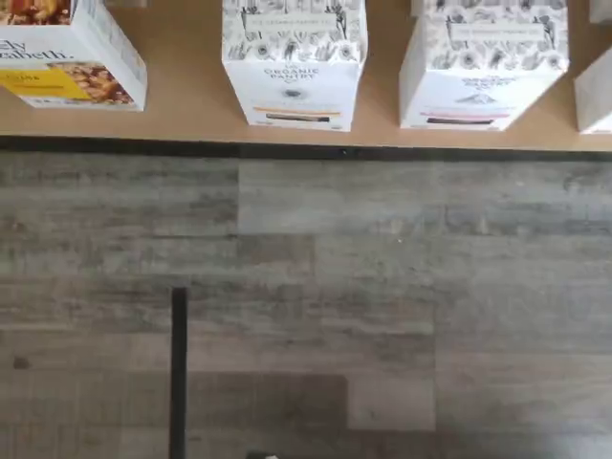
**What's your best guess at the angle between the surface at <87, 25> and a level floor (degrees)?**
90°

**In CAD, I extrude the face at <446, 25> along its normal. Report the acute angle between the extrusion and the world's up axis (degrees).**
3°

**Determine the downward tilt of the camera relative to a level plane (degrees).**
82°

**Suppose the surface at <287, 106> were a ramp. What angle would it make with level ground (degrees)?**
90°

